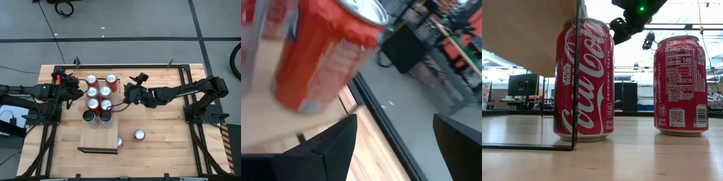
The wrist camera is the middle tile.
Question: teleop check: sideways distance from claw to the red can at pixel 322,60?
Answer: Left 5.4 cm

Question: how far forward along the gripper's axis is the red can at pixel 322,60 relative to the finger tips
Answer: Approx. 2.6 cm

